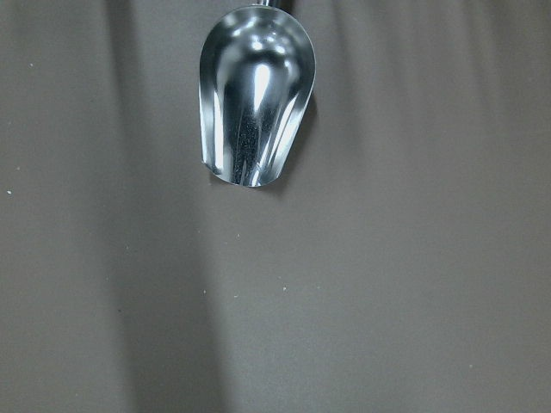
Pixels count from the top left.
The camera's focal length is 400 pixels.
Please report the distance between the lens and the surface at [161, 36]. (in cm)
36.5 centimeters.

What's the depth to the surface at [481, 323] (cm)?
Estimated at 36.5 centimeters.

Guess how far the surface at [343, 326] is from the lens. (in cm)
Close to 36.4 centimeters.

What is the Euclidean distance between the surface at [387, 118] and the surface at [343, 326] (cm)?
About 19.5 centimeters apart.

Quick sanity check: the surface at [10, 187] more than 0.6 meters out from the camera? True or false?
False.

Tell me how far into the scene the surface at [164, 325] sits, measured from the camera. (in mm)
I'd estimate 363 millimeters.

